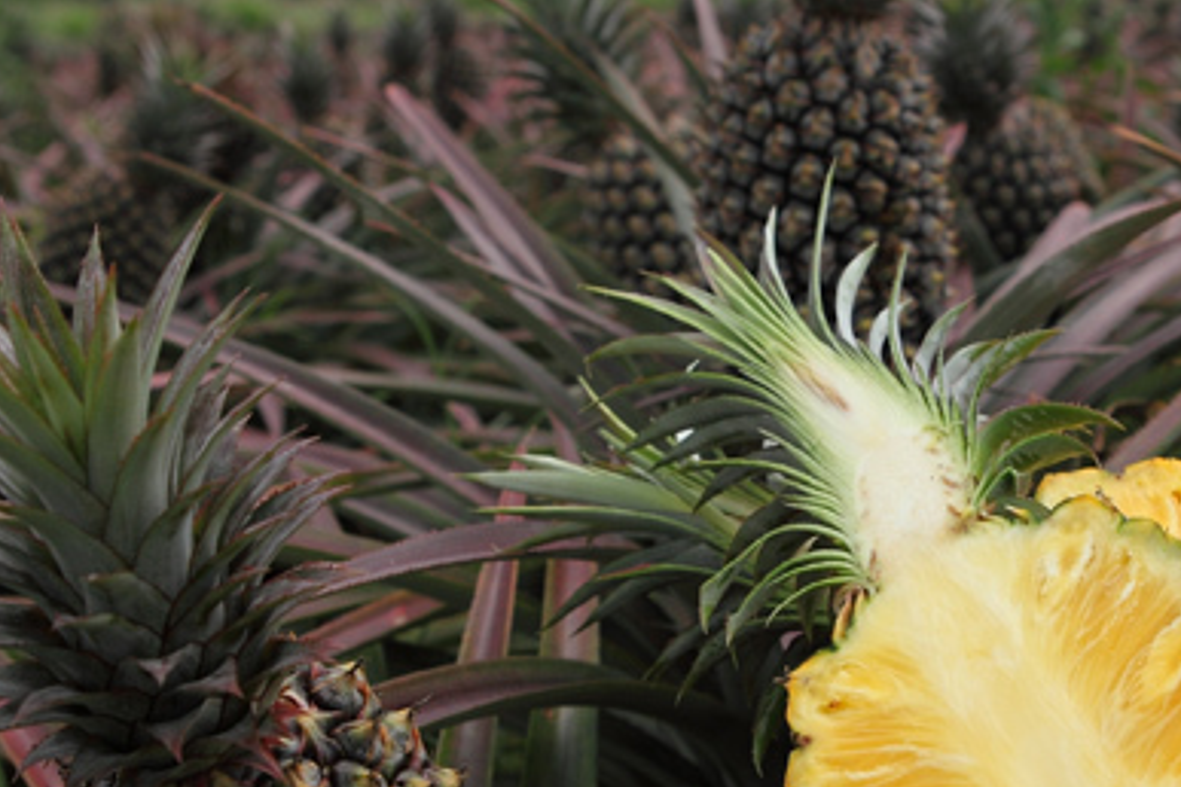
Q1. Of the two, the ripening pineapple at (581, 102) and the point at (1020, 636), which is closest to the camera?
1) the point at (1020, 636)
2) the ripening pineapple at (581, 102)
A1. 1)

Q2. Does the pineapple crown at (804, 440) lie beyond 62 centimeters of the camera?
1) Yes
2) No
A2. 2)

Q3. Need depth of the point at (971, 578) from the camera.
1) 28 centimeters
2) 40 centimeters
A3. 2)

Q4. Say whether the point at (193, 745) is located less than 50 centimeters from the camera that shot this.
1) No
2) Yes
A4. 2)

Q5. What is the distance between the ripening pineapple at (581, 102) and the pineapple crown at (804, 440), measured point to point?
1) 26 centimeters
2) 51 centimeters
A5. 2)

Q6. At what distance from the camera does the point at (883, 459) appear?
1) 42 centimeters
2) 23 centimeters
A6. 1)

